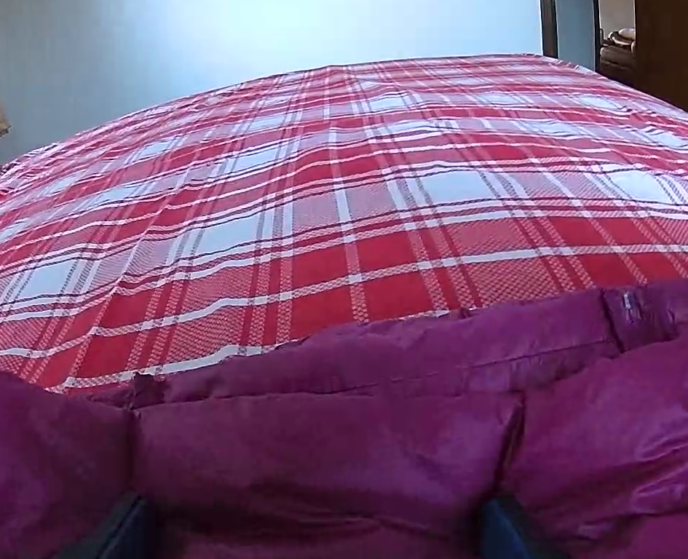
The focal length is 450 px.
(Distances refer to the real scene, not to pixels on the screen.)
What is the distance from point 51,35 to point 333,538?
1939mm

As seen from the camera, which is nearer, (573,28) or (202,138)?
(202,138)

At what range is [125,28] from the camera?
4.434 feet

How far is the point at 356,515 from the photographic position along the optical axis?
0.105m

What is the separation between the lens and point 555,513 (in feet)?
0.331

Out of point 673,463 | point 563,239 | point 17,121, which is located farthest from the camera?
point 17,121

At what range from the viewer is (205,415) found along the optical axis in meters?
0.118

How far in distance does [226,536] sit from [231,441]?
0.027m

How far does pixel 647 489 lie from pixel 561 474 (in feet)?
0.089

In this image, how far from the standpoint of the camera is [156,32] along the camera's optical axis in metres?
1.389

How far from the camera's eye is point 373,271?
215 mm

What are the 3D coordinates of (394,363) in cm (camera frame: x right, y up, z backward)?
(1.5, -2.5, -13.1)

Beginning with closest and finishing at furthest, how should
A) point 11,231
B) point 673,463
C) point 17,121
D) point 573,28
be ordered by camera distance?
point 673,463
point 11,231
point 17,121
point 573,28

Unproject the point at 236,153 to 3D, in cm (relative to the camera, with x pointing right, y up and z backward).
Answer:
(-10.4, 12.9, -42.9)

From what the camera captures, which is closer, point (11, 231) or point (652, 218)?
point (652, 218)

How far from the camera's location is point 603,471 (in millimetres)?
98

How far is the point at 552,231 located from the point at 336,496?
0.627 feet

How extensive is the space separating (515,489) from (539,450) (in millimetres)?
13

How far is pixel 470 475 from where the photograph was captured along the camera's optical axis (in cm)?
10.5

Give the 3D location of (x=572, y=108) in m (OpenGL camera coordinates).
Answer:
(0.293, 0.236, -0.501)

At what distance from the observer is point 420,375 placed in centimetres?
12.8

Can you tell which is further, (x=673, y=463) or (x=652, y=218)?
(x=652, y=218)

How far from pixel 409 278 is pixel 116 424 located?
139 millimetres
